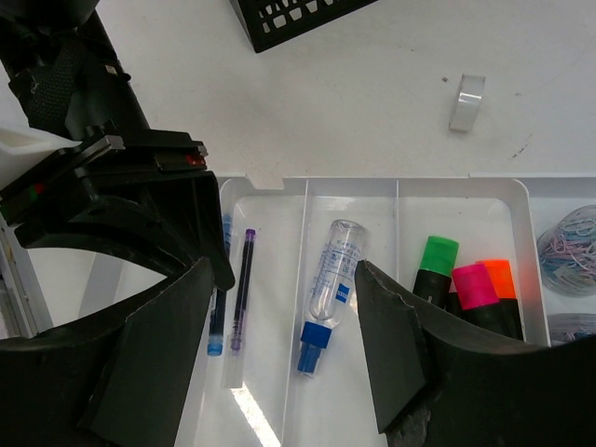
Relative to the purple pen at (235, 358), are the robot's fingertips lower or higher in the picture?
higher

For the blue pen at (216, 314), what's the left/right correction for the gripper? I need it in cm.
left: 6.4 cm

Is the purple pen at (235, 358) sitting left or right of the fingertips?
left

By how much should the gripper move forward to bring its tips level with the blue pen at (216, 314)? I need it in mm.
57 mm

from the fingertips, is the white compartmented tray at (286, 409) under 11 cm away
no

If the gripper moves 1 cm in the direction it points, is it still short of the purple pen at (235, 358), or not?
yes

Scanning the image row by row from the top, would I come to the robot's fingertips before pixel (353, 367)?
yes

